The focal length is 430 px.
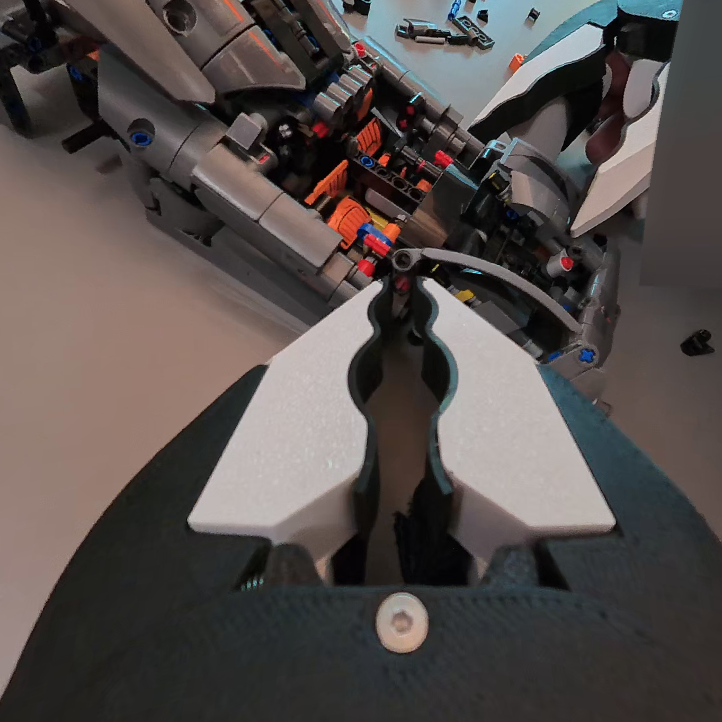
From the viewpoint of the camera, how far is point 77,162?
0.174 metres

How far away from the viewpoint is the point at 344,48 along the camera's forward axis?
150mm

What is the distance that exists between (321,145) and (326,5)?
4.8 cm

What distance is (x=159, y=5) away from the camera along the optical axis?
0.397ft

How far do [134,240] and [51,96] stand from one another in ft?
0.249

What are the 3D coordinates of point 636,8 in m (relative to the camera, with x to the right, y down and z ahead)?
(0.135, -0.174, 0.182)

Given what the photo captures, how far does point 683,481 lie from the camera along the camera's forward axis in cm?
19.6

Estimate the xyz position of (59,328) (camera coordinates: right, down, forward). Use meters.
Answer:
(-0.098, -0.012, 0.152)

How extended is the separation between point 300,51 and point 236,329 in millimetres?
100

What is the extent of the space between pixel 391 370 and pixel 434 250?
5.8 centimetres

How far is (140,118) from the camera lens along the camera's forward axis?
13.6cm

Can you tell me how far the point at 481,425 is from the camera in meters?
0.079

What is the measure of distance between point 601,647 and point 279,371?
2.82 inches

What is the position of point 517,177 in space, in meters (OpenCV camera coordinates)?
(0.069, -0.081, 0.174)

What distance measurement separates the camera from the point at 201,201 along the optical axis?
14.5 cm

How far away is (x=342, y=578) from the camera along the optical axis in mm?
147

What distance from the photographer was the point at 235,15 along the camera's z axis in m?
0.126

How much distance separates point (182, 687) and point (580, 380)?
0.485 feet
